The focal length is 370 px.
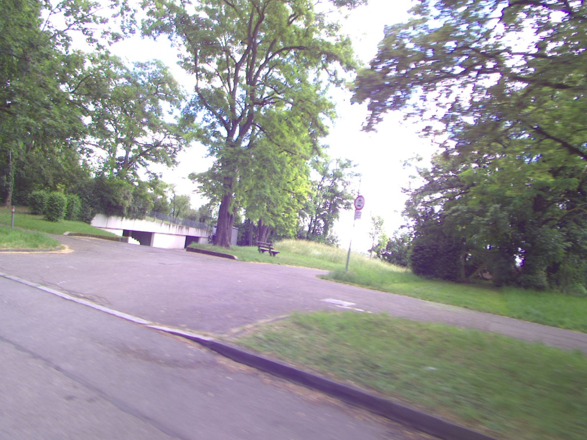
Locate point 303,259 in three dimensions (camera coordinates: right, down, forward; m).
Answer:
(0.68, 2.68, 25.97)

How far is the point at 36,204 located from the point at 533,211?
30.6 metres

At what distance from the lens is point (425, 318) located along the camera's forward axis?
8031 millimetres

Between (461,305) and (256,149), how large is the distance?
39.6 feet

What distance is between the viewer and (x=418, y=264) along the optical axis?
21.2 m

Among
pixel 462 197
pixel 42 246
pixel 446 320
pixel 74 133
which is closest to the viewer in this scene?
pixel 446 320

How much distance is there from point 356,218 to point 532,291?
26.1ft

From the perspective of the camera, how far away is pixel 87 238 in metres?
17.3

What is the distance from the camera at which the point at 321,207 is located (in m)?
57.1

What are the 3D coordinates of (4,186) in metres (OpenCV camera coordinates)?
(-21.59, -2.42, 27.33)

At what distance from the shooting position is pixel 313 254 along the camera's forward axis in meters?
30.7

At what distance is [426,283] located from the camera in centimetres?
1720

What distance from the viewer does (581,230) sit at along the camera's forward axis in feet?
74.7

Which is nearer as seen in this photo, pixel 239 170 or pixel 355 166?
pixel 239 170

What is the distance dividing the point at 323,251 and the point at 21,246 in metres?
23.7

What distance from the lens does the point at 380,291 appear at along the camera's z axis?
11.9 m

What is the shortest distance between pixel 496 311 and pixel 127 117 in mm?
15135

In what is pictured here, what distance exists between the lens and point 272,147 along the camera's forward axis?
66.0 ft

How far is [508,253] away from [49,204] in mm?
27554

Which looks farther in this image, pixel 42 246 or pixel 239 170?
pixel 239 170

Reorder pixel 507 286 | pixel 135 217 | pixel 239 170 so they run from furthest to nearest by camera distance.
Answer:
pixel 135 217
pixel 239 170
pixel 507 286

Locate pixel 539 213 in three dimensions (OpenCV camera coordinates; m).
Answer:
(10.78, -0.29, 16.61)

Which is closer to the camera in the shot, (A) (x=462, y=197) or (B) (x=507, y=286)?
(B) (x=507, y=286)
